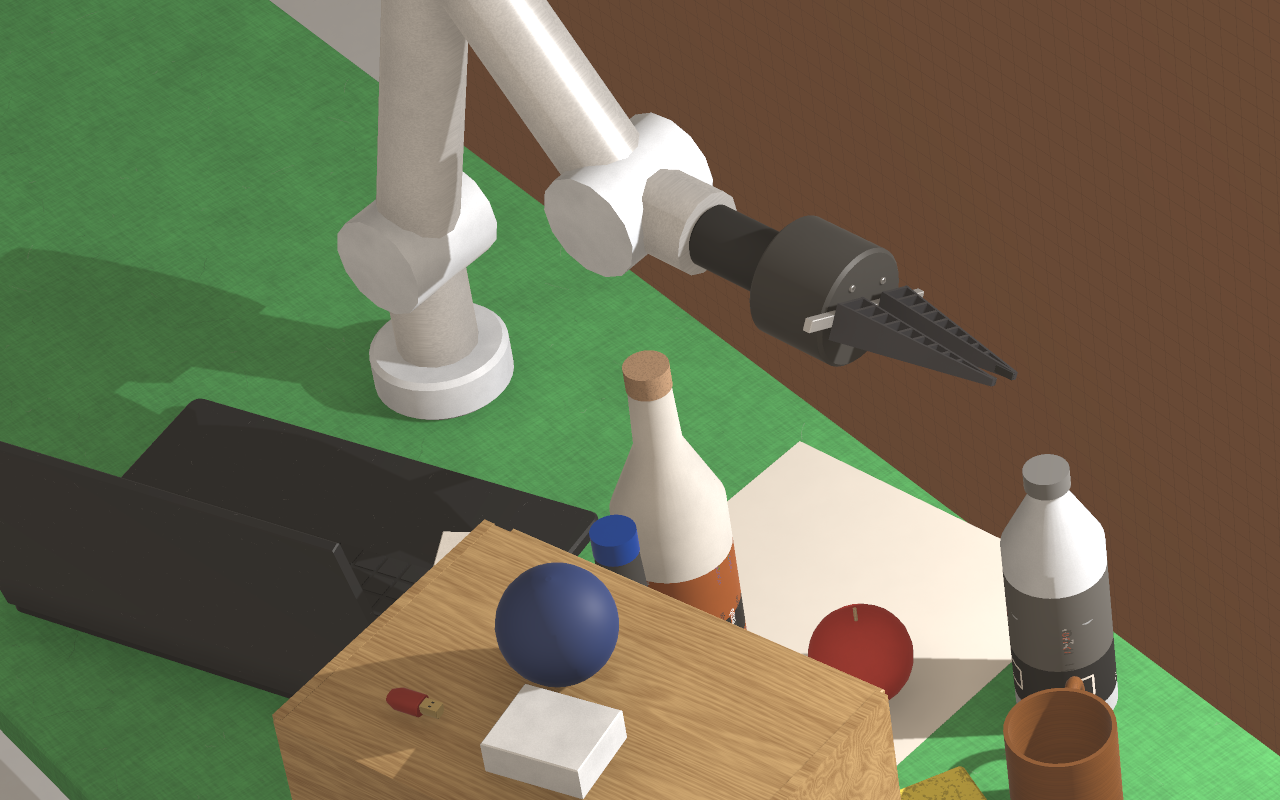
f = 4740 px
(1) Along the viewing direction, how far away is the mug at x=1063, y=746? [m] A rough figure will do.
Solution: 3.1
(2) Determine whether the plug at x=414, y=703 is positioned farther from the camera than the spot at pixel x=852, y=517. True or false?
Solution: False.
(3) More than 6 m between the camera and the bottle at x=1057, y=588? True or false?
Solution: False.
